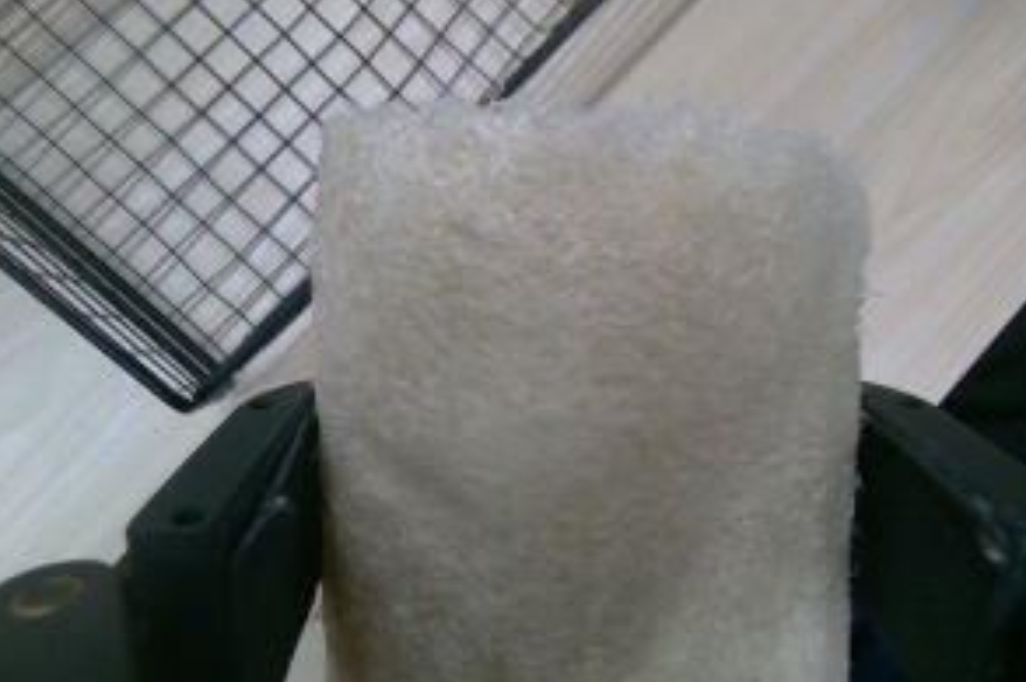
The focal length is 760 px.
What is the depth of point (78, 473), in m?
0.240
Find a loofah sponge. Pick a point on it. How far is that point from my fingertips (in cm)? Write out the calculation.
Where the fingertips would meet: at (569, 432), depth ≈ 11.4 cm
Loofah sponge: at (586, 452), depth ≈ 7.0 cm
Forward = object depth - fingertip depth = 7.0 - 11.4 = -4.4 cm
Right of the fingertips ≈ -0.2 cm
Down from the fingertips ≈ -0.1 cm
Total distance = sqrt(forward^2 + right^2 + down^2) = sqrt((-4.4)^2 + (-0.2)^2 + (-0.1)^2) = 4.4 cm
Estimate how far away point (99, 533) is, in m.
0.242
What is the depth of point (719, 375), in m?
0.071
